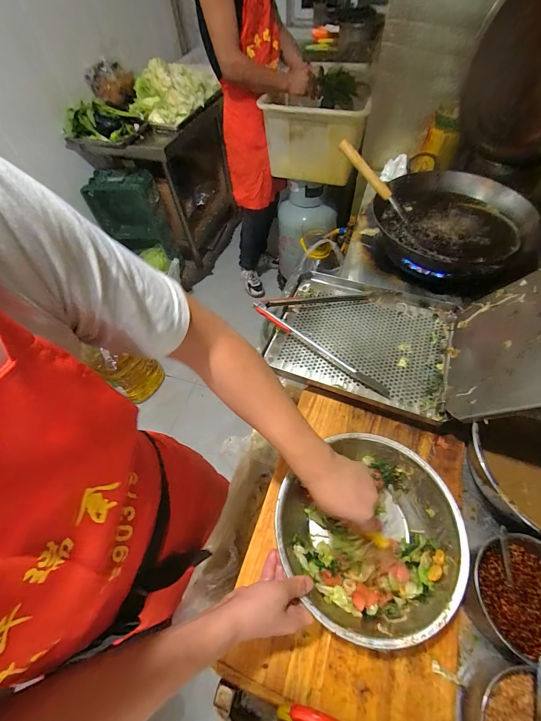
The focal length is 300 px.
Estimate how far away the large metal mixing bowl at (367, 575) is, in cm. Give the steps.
Opposite edges: (371, 434), (371, 650)
True size ≈ 34.7 cm
Size in the image = 650 - 434 = 216 px
Depth = focal length × true size / size in the image = 300 × 34.7 / 216 = 48.2 cm
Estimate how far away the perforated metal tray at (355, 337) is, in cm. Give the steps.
Opposite edges: (269, 325), (449, 364)
True size ≈ 42.1 cm
Size in the image = √((449 - 269)² + (364 - 325)²) = 184 px
Depth = focal length × true size / size in the image = 300 × 42.1 / 184 = 68.6 cm
